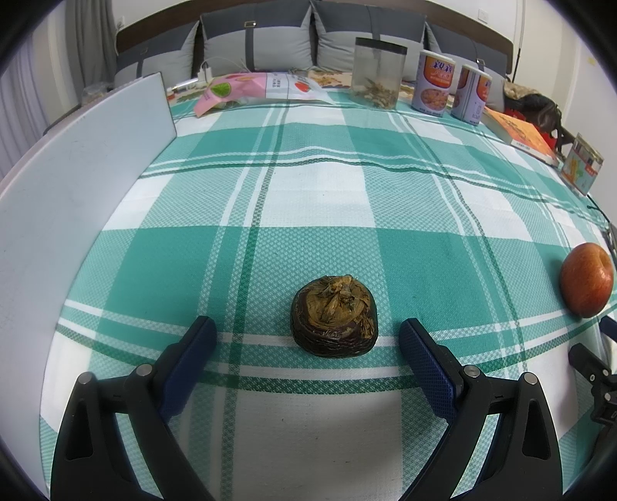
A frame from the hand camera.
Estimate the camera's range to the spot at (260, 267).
13.5 centimetres
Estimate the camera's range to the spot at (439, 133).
26.7 centimetres
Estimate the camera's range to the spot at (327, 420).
8.6 centimetres
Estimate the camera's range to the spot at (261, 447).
7.7 centimetres
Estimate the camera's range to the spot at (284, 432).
8.2 centimetres
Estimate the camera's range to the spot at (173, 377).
6.6 centimetres
